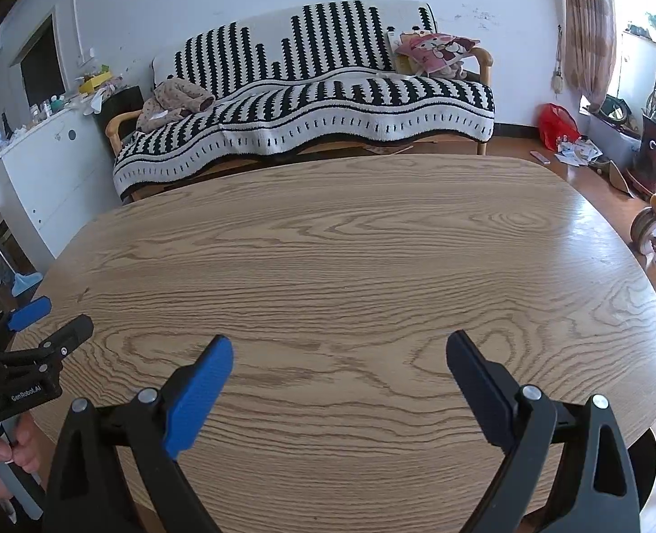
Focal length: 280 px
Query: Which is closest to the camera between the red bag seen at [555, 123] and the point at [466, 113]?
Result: The point at [466, 113]
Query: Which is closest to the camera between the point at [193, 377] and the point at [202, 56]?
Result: The point at [193, 377]
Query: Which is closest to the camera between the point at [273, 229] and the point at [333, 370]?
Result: The point at [333, 370]
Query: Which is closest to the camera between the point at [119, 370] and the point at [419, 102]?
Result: The point at [119, 370]
